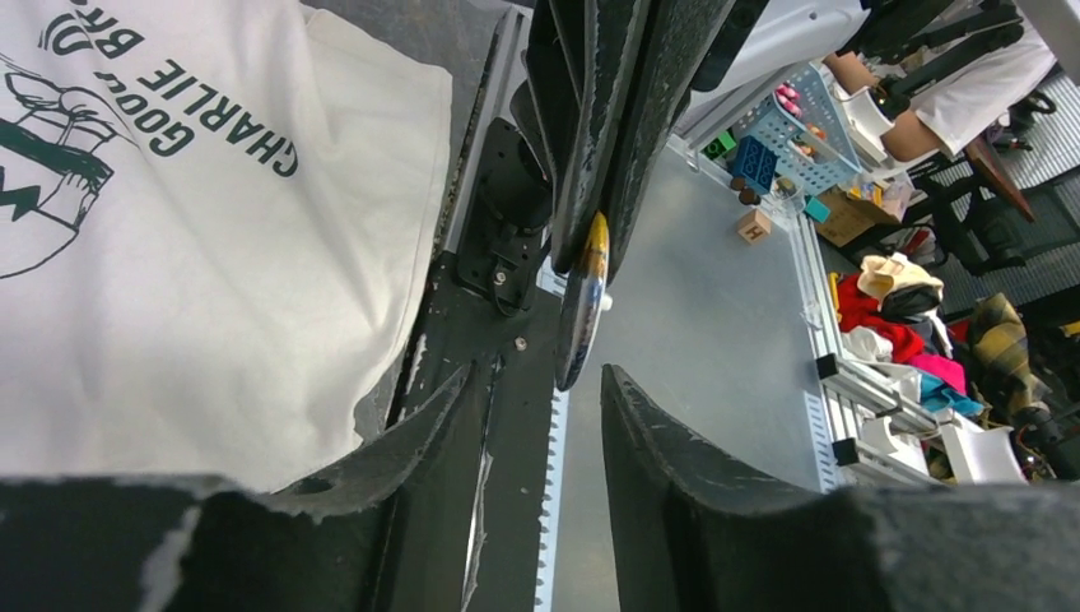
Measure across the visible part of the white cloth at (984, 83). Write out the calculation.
True size: about 12.4 cm
Edges: (969, 65), (1006, 108)
Size in the image = sqrt((1006 - 969)^2 + (108 - 65)^2) = 57 px
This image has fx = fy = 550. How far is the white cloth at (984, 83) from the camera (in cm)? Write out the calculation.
Distance from the camera = focal length * true size / size in the image = 550 * 12.4 / 57 = 119.6 cm
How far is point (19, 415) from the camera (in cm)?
23.8
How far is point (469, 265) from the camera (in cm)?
42.7
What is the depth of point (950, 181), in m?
3.366
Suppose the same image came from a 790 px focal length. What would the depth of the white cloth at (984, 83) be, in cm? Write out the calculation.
Distance from the camera = focal length * true size / size in the image = 790 * 12.4 / 57 = 171.9 cm
